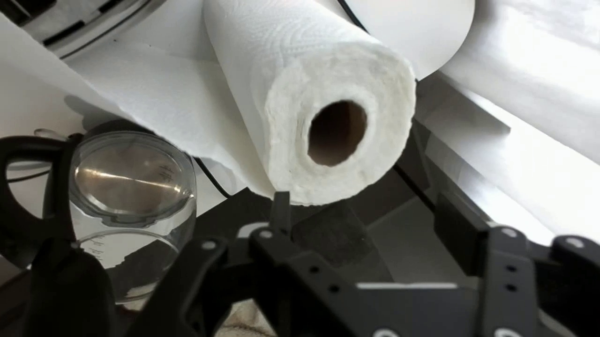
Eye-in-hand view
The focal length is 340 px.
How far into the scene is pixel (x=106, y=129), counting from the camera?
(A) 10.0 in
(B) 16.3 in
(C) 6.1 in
(B)
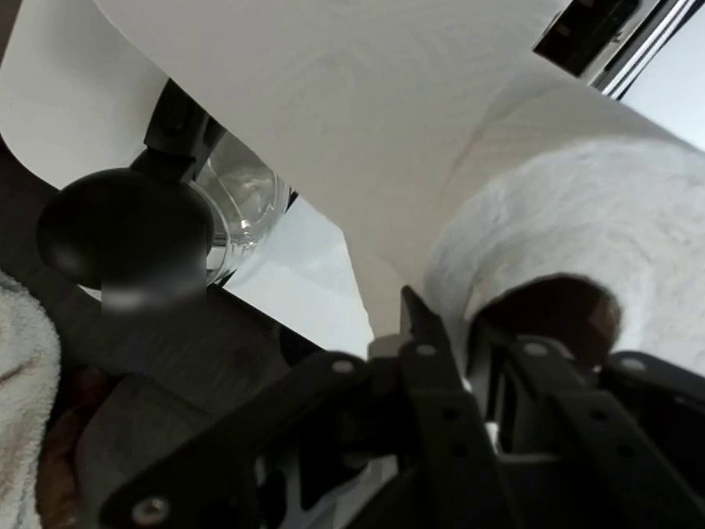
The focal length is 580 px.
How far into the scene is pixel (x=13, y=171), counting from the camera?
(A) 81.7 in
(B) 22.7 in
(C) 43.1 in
(C)
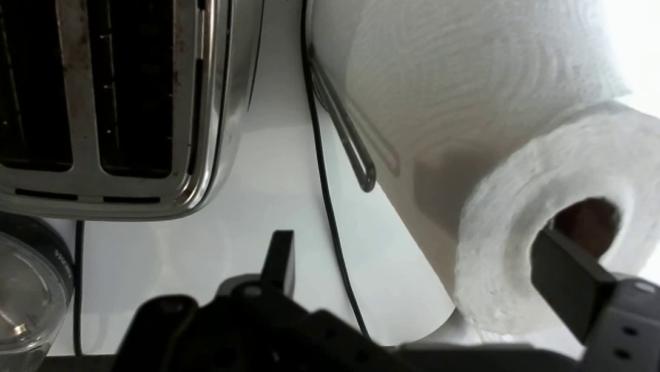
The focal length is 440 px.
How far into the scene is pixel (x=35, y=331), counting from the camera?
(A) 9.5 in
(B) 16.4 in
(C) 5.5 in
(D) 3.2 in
(B)
